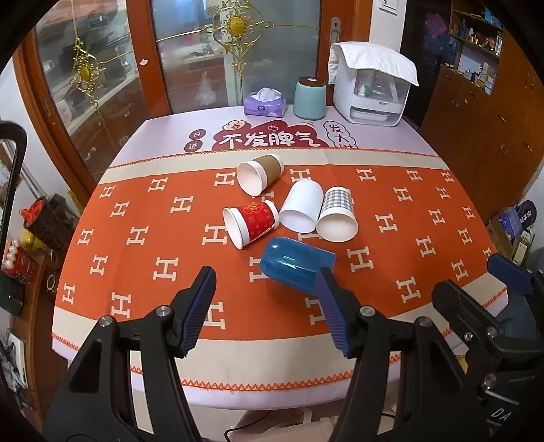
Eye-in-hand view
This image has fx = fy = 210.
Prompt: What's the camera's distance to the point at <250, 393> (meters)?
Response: 0.216 m

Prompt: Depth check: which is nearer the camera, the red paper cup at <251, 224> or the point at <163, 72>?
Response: the red paper cup at <251, 224>

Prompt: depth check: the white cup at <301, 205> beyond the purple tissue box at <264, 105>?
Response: no

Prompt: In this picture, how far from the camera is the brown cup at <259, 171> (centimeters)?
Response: 39.5 cm

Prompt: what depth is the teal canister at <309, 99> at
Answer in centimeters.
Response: 60.2 cm

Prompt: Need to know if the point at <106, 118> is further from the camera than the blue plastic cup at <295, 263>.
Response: yes

